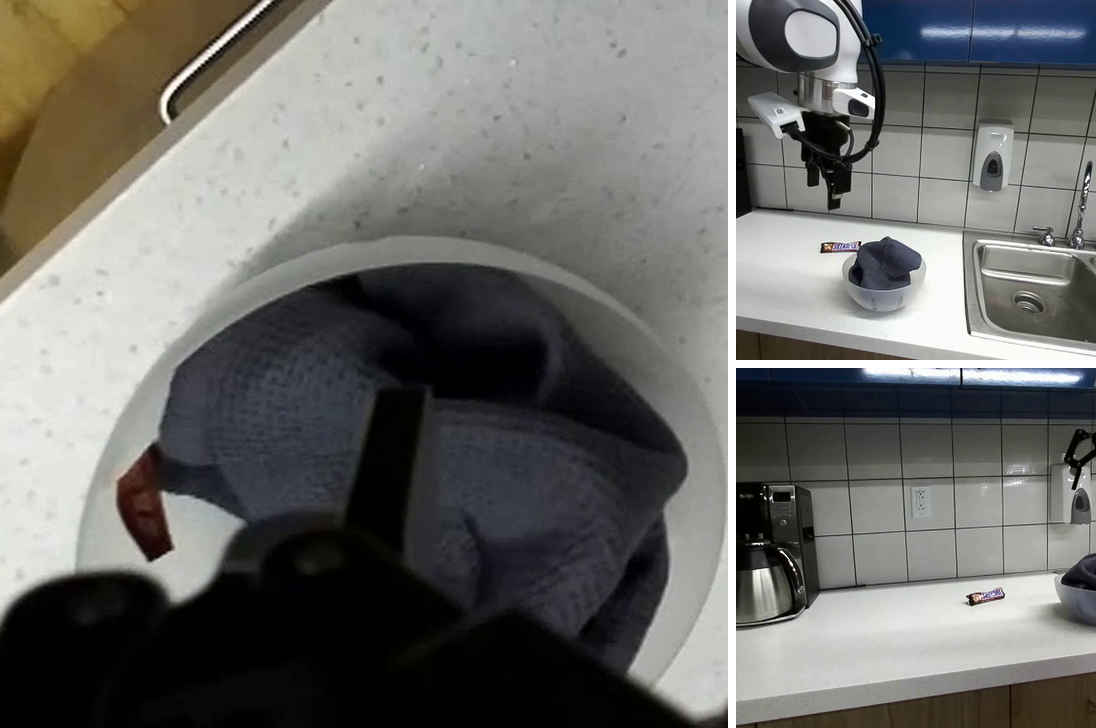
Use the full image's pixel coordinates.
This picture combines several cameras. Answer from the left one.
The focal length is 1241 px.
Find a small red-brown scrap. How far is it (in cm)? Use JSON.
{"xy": [143, 508], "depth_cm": 38.2}
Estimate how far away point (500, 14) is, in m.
0.42
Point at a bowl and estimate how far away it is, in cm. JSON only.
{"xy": [700, 491], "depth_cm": 40.5}
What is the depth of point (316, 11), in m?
0.40
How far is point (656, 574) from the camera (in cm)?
38.7
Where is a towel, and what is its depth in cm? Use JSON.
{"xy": [560, 473], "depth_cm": 34.5}
